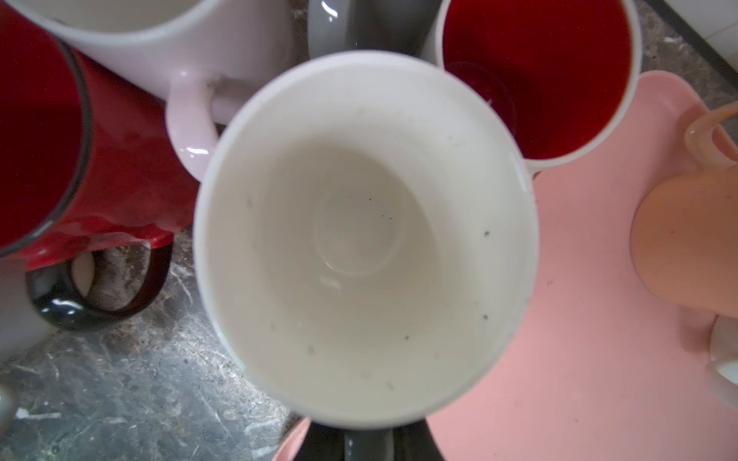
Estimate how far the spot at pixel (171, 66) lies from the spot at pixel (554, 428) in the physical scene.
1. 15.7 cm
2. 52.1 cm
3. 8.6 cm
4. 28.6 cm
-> 4
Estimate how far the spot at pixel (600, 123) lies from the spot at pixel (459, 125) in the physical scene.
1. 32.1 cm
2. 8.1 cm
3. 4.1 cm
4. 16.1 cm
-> 2
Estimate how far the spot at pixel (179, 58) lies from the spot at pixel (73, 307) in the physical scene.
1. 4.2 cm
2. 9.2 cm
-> 2
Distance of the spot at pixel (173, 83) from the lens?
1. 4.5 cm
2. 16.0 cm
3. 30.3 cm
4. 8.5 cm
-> 4
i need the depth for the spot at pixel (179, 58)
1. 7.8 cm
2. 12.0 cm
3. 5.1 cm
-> 1
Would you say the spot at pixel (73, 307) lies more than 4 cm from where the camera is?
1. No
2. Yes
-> 2
